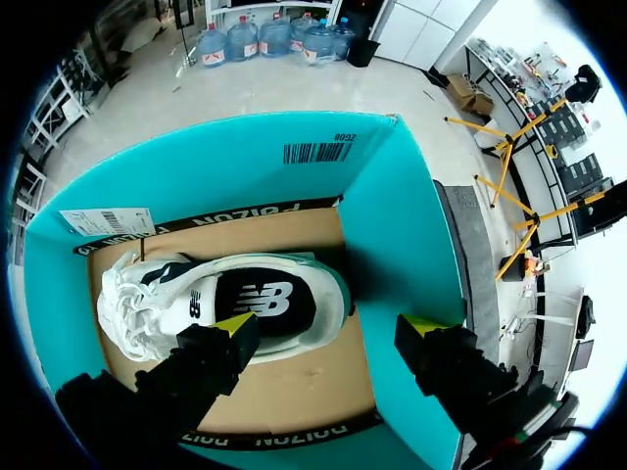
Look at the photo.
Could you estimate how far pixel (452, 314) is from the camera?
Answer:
Around 3.4 in
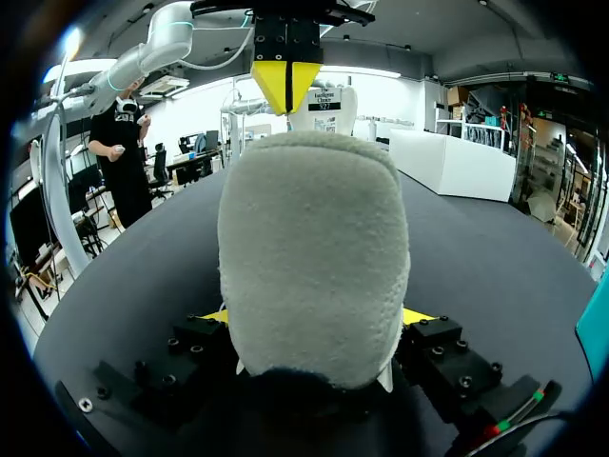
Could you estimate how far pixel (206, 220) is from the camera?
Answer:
Around 11.4 in
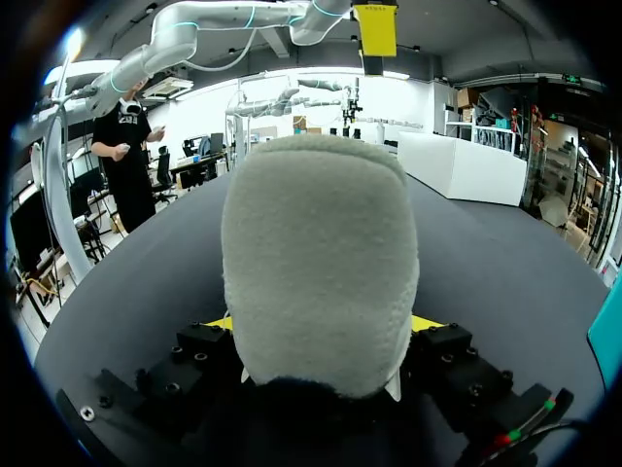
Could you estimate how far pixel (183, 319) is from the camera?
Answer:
Around 5.1 in
